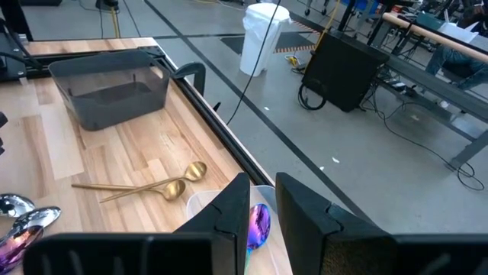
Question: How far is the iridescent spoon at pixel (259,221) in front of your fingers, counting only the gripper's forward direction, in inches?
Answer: 8.0

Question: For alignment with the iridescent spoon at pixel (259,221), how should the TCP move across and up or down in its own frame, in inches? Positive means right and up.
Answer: (0.6, -7.3)

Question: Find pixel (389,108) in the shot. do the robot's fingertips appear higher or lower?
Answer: lower

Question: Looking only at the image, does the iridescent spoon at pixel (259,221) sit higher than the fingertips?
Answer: no

